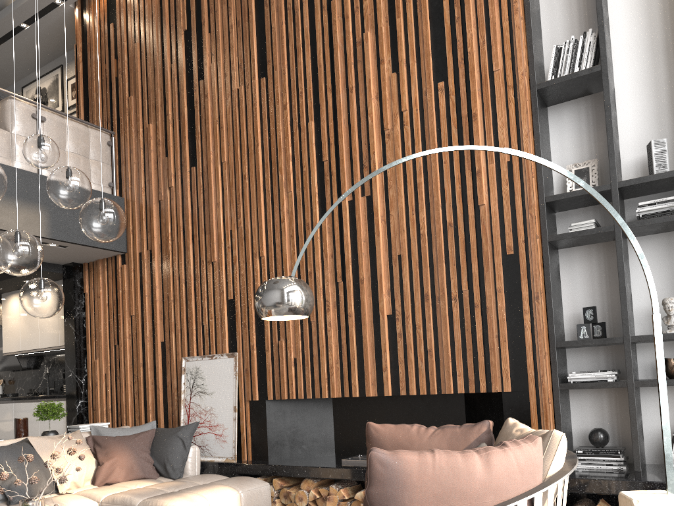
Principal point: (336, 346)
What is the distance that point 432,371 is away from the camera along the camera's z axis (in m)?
4.30

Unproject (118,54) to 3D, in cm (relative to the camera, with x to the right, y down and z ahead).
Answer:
(-242, -323, 637)

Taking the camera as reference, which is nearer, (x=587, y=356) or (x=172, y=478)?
(x=587, y=356)

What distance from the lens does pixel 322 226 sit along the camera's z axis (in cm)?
486

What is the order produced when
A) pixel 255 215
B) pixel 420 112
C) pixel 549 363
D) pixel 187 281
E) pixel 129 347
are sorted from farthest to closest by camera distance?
1. pixel 129 347
2. pixel 187 281
3. pixel 255 215
4. pixel 420 112
5. pixel 549 363

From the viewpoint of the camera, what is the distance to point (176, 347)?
228 inches

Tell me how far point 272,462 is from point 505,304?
242 centimetres

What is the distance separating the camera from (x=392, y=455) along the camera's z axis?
83.7 inches

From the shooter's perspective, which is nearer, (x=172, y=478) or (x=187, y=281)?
(x=172, y=478)

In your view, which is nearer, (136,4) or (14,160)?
(14,160)

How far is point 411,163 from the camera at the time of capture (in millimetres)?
4427

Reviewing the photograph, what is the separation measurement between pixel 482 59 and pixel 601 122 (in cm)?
98

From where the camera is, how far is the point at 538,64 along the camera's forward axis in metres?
4.23

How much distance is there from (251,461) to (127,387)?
1.87 meters

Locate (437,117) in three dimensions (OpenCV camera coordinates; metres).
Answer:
(0.76, -1.73, 4.34)

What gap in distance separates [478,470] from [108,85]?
248 inches

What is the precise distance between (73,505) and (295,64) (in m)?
4.05

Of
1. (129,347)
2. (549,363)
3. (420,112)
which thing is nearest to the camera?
(549,363)

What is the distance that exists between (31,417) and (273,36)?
512 centimetres

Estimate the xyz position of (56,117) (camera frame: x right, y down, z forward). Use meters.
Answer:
(-2.81, -2.30, 5.78)

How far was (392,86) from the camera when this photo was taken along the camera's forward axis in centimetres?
452

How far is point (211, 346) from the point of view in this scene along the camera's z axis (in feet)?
18.1

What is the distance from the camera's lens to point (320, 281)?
4854 mm
